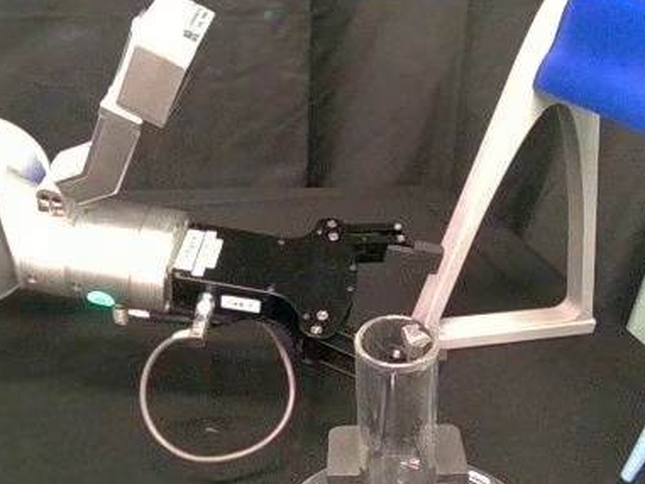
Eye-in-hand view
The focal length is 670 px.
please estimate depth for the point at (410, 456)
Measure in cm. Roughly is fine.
14 cm

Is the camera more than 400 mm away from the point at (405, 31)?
yes

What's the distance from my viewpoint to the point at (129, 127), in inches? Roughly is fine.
11 in

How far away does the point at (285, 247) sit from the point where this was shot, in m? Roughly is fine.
0.38 m

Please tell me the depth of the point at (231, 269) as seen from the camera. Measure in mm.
361 mm

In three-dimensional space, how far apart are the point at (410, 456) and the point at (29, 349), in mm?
413 mm

